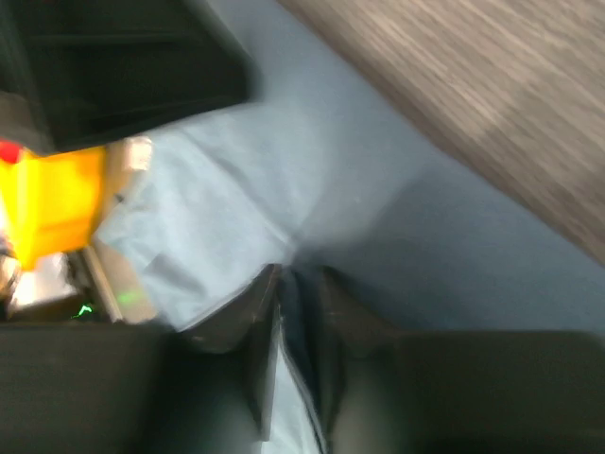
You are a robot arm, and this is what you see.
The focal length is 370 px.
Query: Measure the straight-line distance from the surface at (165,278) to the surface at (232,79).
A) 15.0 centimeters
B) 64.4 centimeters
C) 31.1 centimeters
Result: A) 15.0 centimeters
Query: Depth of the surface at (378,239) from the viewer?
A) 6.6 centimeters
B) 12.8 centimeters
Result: B) 12.8 centimeters
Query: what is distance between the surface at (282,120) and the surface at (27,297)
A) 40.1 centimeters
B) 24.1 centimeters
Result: A) 40.1 centimeters
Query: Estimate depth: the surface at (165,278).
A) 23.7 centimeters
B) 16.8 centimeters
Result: A) 23.7 centimeters
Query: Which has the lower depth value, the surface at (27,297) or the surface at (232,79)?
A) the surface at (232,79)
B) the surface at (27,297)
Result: A) the surface at (232,79)
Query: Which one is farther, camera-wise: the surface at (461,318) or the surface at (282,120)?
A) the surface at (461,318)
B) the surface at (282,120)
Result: B) the surface at (282,120)
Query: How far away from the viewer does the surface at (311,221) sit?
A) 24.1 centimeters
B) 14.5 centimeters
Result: B) 14.5 centimeters
